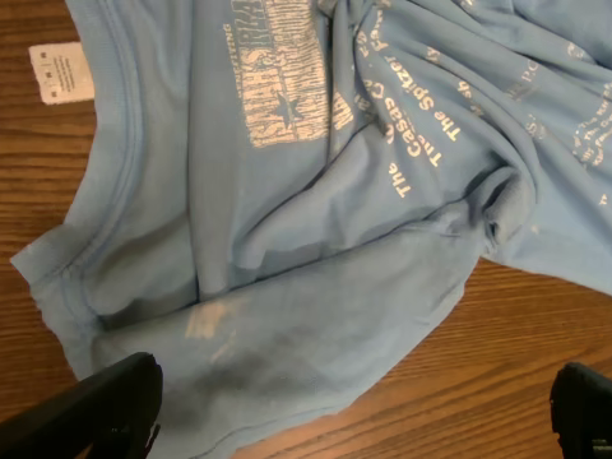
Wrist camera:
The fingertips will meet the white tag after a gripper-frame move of 0.142 m left, 0.060 m up and 0.138 m forward.
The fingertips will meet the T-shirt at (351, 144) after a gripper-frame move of 0.005 m left, 0.012 m up and 0.165 m forward.
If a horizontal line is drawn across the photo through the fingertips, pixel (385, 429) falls below it.
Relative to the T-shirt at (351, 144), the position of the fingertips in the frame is lower.
